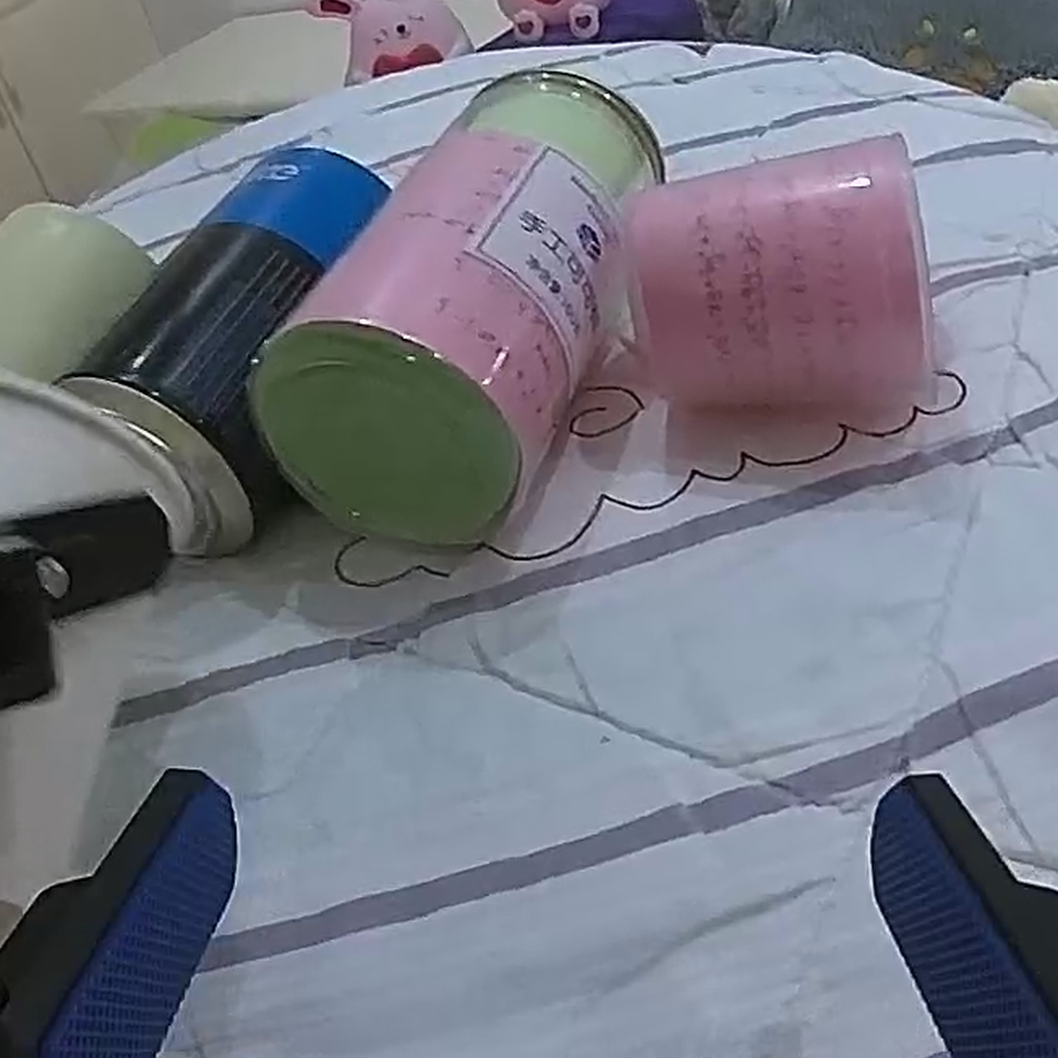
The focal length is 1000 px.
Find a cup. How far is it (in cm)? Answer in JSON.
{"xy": [778, 284], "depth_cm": 20.9}
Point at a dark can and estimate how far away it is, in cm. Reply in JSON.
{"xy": [175, 365], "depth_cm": 21.9}
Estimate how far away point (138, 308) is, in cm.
23.2
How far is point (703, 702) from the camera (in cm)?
18.8
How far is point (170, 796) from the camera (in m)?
0.105
